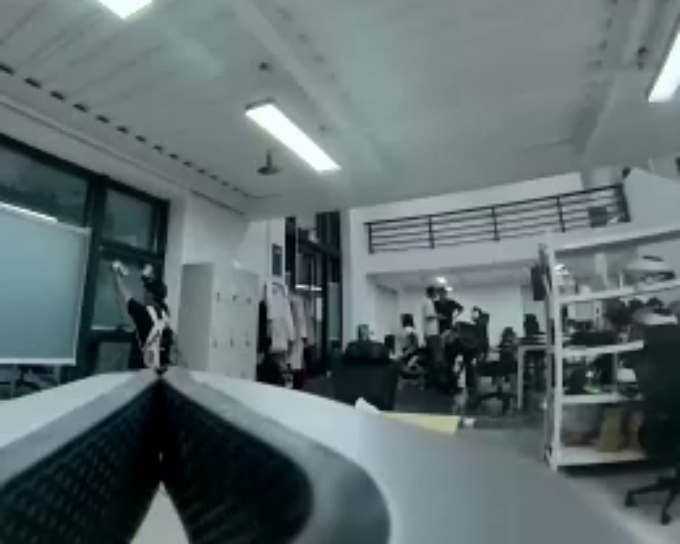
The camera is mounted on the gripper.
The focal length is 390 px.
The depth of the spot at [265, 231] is 5.4 m.
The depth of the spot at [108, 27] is 1.6 m.
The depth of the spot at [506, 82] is 2.7 m.
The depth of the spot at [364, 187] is 4.4 m.
